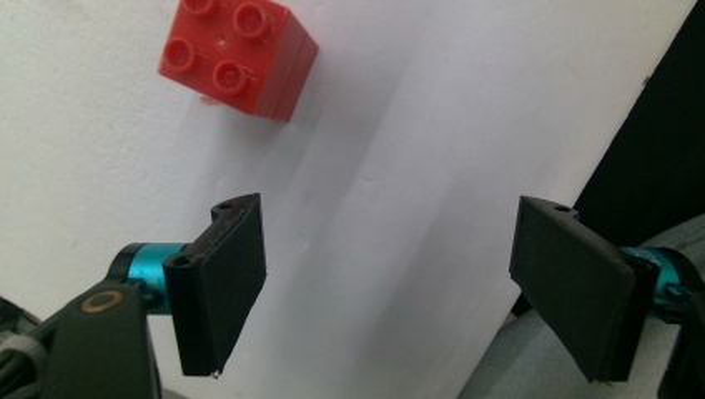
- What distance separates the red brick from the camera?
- about 0.101 m
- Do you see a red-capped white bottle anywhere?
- no
